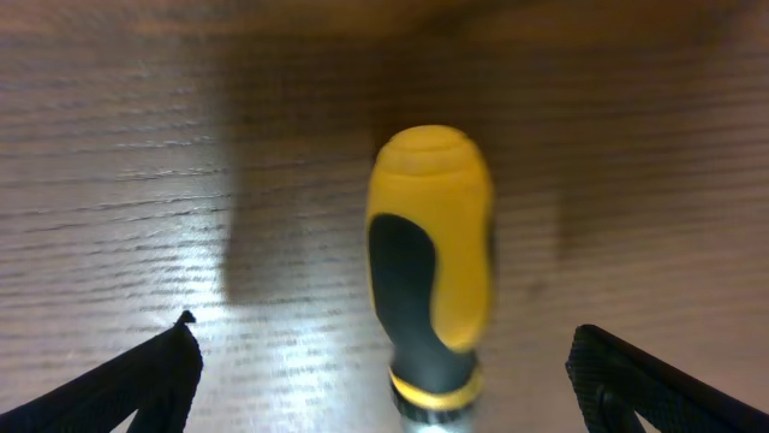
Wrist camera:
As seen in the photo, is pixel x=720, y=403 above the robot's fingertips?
No.
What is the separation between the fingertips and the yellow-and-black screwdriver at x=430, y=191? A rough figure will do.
0.04 m.
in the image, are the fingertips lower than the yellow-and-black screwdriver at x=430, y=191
Yes.
